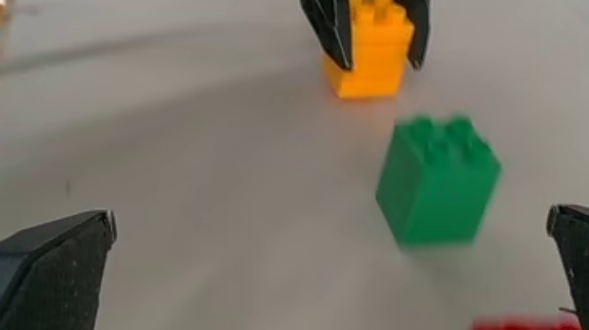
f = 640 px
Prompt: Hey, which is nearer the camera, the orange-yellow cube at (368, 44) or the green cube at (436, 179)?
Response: The green cube is in front.

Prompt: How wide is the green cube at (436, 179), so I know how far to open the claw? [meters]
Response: My estimate is 0.047 m.

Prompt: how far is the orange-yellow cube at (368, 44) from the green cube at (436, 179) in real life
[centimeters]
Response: About 10.5 cm, straight-line.

